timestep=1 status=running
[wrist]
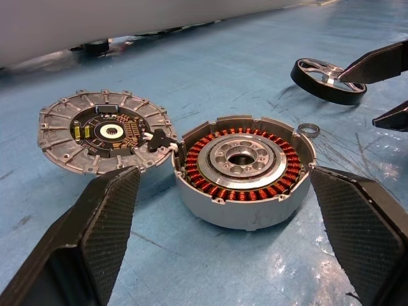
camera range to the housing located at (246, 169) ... 16 cm
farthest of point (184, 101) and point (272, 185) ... point (184, 101)
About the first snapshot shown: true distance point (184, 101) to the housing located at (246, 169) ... 17 cm
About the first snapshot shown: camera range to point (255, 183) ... 15 cm
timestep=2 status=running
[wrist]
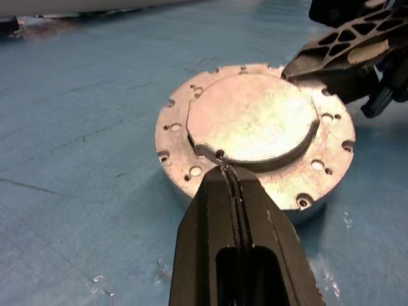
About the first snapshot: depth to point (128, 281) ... 13 cm
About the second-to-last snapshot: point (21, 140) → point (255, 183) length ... 23 cm
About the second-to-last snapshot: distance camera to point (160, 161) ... 17 cm
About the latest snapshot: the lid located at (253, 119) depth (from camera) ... 12 cm
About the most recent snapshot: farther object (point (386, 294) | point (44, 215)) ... point (44, 215)
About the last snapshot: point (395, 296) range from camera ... 10 cm
